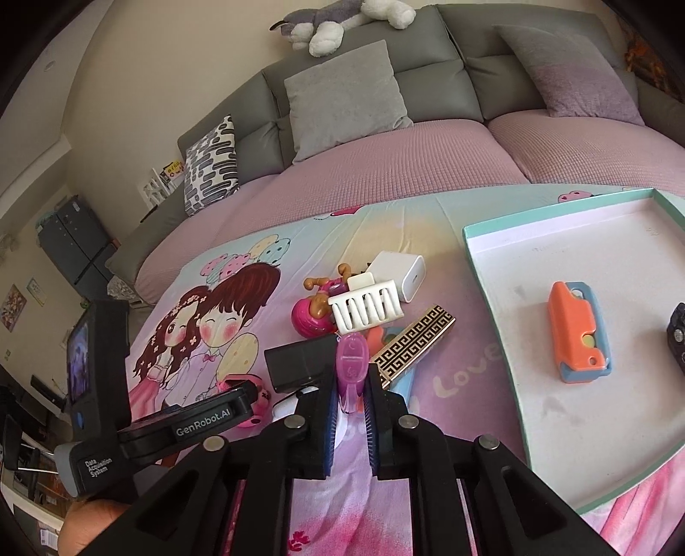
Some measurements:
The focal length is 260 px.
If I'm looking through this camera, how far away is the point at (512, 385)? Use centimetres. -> around 11.9 cm
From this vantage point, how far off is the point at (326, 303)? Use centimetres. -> around 21.9 cm
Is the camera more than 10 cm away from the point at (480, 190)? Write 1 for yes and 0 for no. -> 1
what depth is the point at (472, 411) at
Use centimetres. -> around 14.4 cm
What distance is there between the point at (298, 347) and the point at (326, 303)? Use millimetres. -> around 59 mm
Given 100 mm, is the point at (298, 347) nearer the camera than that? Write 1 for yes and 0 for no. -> 0
